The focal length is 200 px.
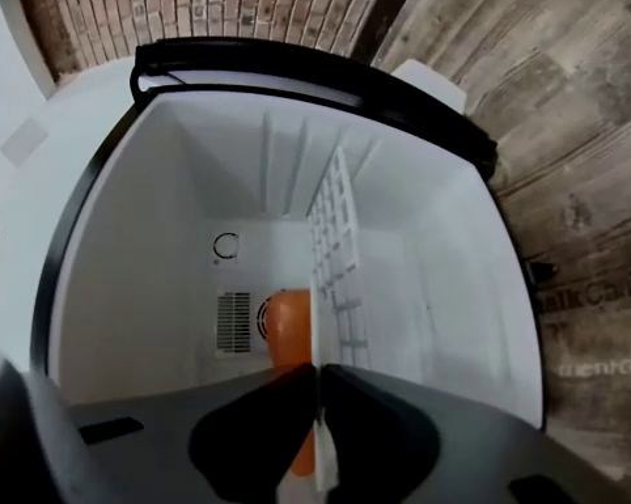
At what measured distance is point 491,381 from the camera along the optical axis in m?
0.175

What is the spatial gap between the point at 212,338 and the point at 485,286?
0.385 metres

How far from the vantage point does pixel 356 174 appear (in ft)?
0.825

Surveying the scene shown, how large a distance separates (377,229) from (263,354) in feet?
0.948

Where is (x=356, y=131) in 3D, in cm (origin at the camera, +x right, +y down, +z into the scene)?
(4.5, -13.4, 20.1)

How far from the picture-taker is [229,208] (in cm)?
29.7

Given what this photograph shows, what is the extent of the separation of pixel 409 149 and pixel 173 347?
1.203 feet

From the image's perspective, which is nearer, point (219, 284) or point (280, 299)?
point (280, 299)

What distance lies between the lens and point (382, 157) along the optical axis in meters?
0.231

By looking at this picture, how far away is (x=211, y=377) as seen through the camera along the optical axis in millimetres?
232

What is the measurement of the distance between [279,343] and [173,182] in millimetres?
207

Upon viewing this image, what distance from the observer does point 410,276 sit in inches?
13.55

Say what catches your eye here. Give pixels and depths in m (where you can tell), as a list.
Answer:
- white wire rack (335,242)
- orange carrot (286,327): 0.134 m
- small vent grille (234,320): 0.269 m
- fridge (153,257)

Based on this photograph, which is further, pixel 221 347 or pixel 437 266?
pixel 437 266

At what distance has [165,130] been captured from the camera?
154 millimetres

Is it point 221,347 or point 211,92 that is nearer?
point 211,92

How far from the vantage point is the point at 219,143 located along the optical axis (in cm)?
19.6

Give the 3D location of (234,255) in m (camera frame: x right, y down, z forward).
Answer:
(-0.127, 0.005, 0.302)
